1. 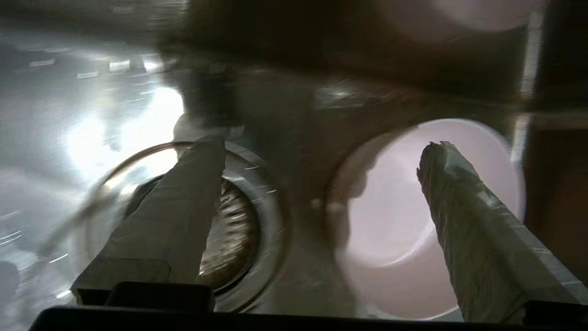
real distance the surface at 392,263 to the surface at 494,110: 0.144 meters
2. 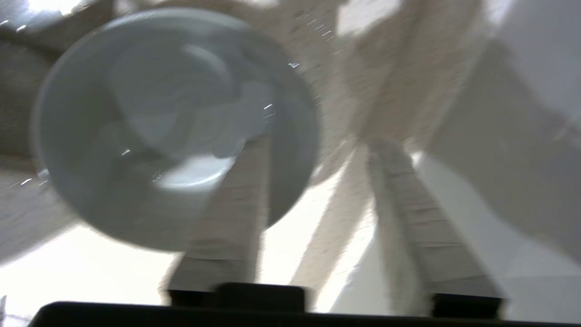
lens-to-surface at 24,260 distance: 0.188 meters
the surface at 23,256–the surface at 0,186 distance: 0.054 meters
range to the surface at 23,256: 0.186 meters
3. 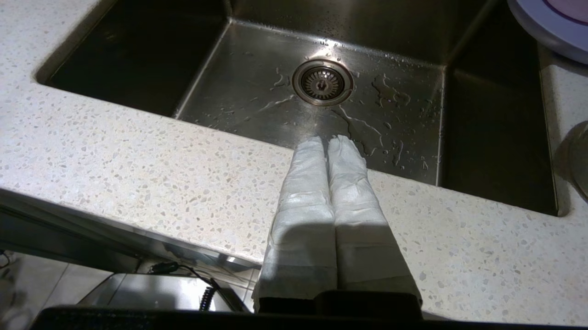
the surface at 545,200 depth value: 0.264 meters
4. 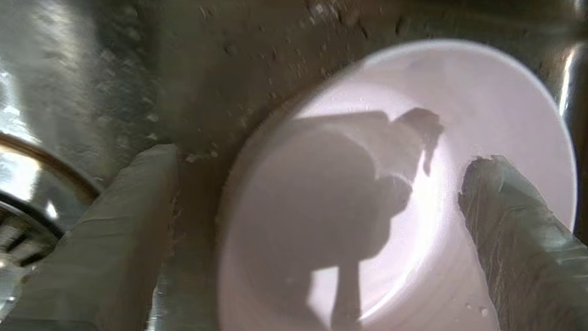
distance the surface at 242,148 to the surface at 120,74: 0.049 meters
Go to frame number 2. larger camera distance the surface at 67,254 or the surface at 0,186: the surface at 67,254
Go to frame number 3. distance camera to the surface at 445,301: 0.200 meters
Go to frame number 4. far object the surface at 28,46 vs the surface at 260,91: the surface at 260,91
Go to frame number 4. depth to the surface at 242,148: 0.158 meters
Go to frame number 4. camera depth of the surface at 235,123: 0.158 meters
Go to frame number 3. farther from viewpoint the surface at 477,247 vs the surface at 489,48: the surface at 489,48
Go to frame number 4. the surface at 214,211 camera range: 0.156 meters
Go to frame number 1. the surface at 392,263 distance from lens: 0.226 meters
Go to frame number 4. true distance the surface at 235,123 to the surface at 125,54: 0.044 meters
